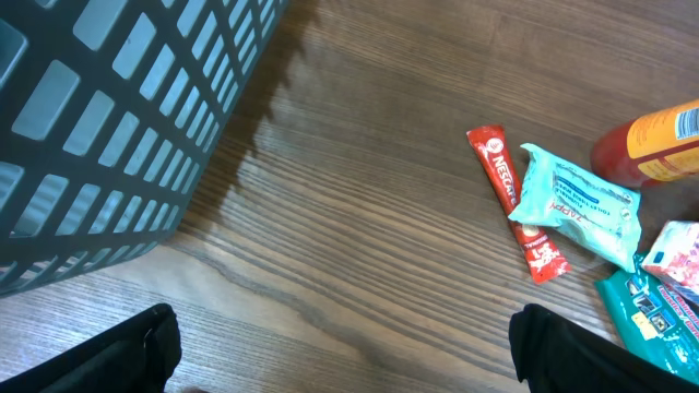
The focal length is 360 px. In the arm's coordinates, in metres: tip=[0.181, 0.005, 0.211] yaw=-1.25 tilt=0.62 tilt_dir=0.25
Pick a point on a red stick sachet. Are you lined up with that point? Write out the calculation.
Red stick sachet: pixel (513, 197)
Spot straight below the gripper: (336, 275)
Error right in the picture ~ 0.158 m
Error up in the picture ~ 0.071 m
Picture right, in the arm's axes = (cos(yaw), sin(yaw)) = (cos(-1.25), sin(-1.25)) = (0.315, -0.949)
Picture up, in the arm's axes = (-sin(yaw), cos(yaw)) = (0.949, 0.315)
Move = error right * picture right + error up * picture up = 0.158 * (0.315, -0.949) + 0.071 * (0.949, 0.315) = (0.117, -0.128) m
Target = tip + move = (0.181, 0.005) + (0.117, -0.128) = (0.298, -0.123) m
Distance to move = sqrt(0.117**2 + (-0.128)**2) = 0.173 m
Lined up (within 0.02 m)? 0.173 >= 0.02, so no
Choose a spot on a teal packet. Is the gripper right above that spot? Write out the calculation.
Teal packet: pixel (578, 202)
Spot straight below the gripper: (336, 275)
Error right in the picture ~ 0.207 m
Error up in the picture ~ 0.064 m
Picture right, in the arm's axes = (cos(yaw), sin(yaw)) = (cos(-1.25), sin(-1.25)) = (0.315, -0.949)
Picture up, in the arm's axes = (-sin(yaw), cos(yaw)) = (0.949, 0.315)
Move = error right * picture right + error up * picture up = 0.207 * (0.315, -0.949) + 0.064 * (0.949, 0.315) = (0.126, -0.176) m
Target = tip + move = (0.181, 0.005) + (0.126, -0.176) = (0.307, -0.171) m
Distance to move = sqrt(0.126**2 + (-0.176)**2) = 0.216 m
Lined up (within 0.02 m)? 0.216 >= 0.02, so no
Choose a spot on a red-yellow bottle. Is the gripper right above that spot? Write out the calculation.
Red-yellow bottle: pixel (655, 147)
Spot straight below the gripper: (336, 275)
Error right in the picture ~ 0.249 m
Error up in the picture ~ 0.103 m
Picture right, in the arm's axes = (cos(yaw), sin(yaw)) = (cos(-1.25), sin(-1.25)) = (0.315, -0.949)
Picture up, in the arm's axes = (-sin(yaw), cos(yaw)) = (0.949, 0.315)
Move = error right * picture right + error up * picture up = 0.249 * (0.315, -0.949) + 0.103 * (0.949, 0.315) = (0.176, -0.204) m
Target = tip + move = (0.181, 0.005) + (0.176, -0.204) = (0.357, -0.199) m
Distance to move = sqrt(0.176**2 + (-0.204)**2) = 0.269 m
Lined up (within 0.02 m)? 0.269 >= 0.02, so no
